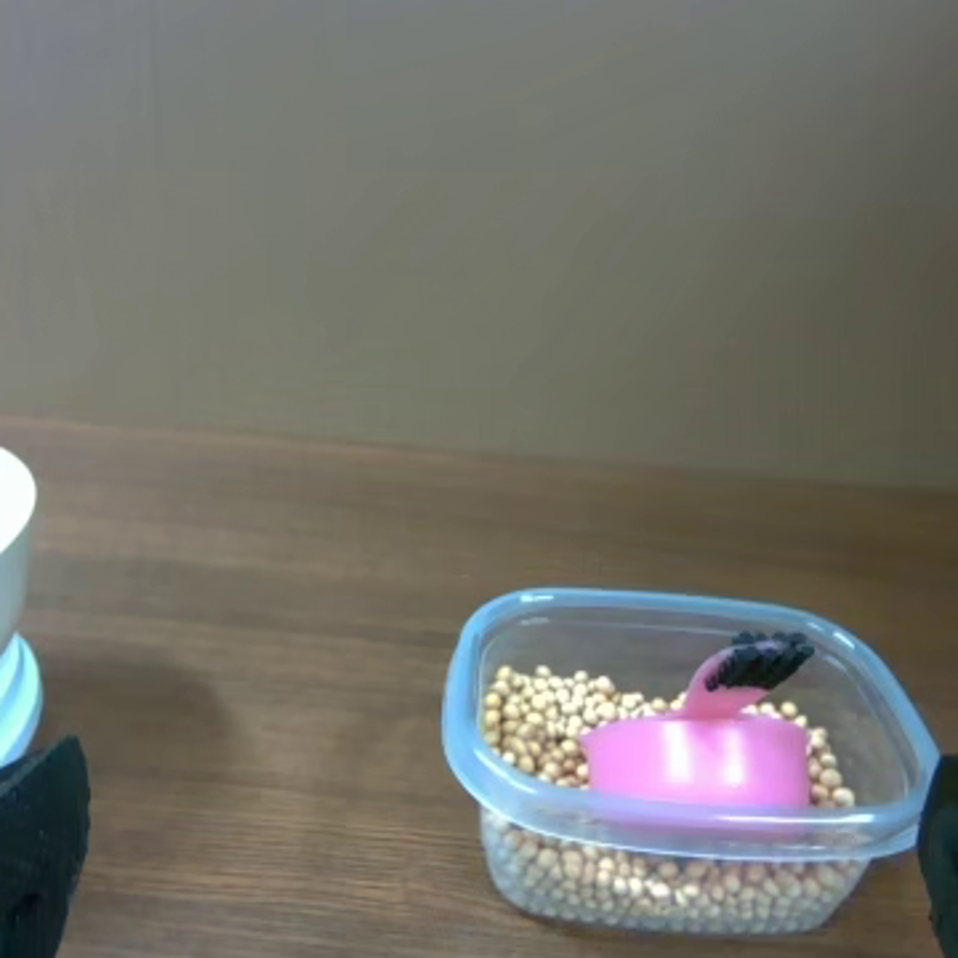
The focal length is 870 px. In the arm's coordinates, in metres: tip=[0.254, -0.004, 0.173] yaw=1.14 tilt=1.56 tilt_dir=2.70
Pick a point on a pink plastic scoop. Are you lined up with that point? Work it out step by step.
Pink plastic scoop: pixel (709, 754)
Going straight down, the gripper lands: below the picture
Error right in the picture ≈ 0.070 m
Error up in the picture ≈ 0.128 m
Picture right, in the arm's axes = (cos(yaw), sin(yaw)) = (cos(1.14), sin(1.14)) = (0.418, 0.909)
Picture up, in the arm's axes = (-sin(yaw), cos(yaw)) = (-0.909, 0.418)
Move = error right × picture right + error up × picture up = 0.070 × (0.418, 0.909) + 0.128 × (-0.909, 0.418) = (-0.087, 0.117) m
Target = tip + move = (0.254, -0.004) + (-0.087, 0.117) = (0.167, 0.113) m
Distance to move = √((-0.087)² + 0.117²) = 0.146 m
Lined up (within 0.02 m)? 0.146 ≥ 0.02, so no
